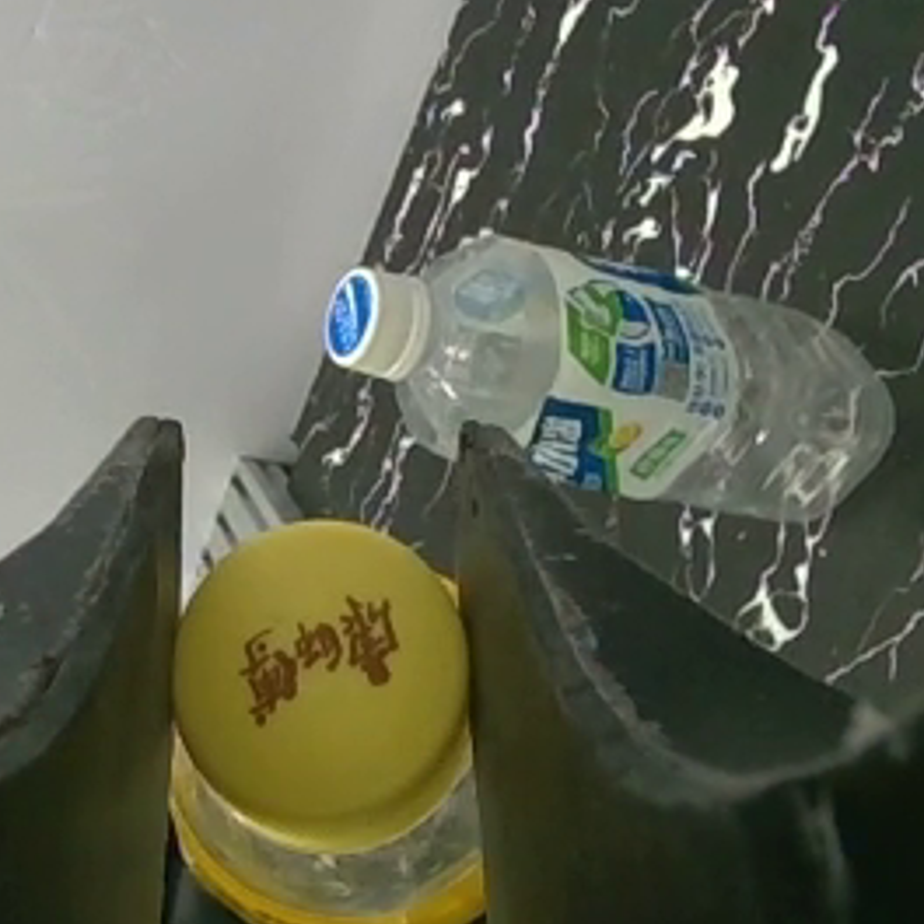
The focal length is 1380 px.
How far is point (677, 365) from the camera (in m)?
0.414
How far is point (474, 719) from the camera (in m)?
0.071
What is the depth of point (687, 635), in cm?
8.6
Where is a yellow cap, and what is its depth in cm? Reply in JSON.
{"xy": [316, 652], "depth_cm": 12.6}
